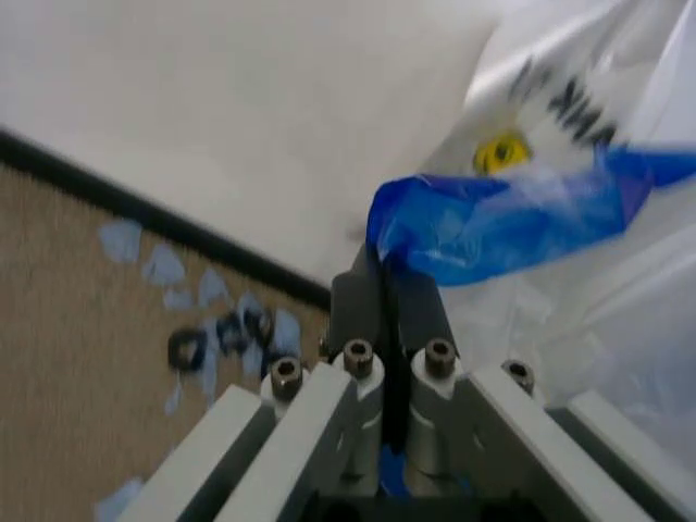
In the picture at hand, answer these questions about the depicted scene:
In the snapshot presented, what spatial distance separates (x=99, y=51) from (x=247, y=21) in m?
0.178

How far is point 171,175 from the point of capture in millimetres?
502

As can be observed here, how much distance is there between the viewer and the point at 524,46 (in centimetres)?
33.0

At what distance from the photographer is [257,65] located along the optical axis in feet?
1.314

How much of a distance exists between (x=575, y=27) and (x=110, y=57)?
1.603 ft

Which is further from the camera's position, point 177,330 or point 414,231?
point 177,330

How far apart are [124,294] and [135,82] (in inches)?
8.96

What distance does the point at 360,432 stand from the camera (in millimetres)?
86

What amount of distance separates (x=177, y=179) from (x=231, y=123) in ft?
0.393

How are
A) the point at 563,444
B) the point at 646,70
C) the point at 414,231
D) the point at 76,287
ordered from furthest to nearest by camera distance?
the point at 76,287
the point at 646,70
the point at 414,231
the point at 563,444

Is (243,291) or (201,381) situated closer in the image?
(201,381)

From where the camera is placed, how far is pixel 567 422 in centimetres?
7.1

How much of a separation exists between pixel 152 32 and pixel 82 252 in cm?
27.3

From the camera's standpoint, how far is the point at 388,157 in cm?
46.6

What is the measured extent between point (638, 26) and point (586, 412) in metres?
0.413

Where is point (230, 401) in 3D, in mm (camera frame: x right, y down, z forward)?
(-24, 22, 73)

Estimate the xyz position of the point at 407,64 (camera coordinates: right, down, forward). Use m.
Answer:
(0.069, -0.166, 0.393)

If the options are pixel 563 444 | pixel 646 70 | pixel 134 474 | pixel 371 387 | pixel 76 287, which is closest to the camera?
pixel 563 444

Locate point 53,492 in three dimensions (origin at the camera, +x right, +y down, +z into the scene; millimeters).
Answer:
(-324, 191, 390)

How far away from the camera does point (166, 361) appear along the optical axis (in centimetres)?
50.3

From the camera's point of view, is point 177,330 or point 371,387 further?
point 177,330

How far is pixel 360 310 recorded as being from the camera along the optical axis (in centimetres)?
10.6

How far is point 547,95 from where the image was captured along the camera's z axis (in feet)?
1.309
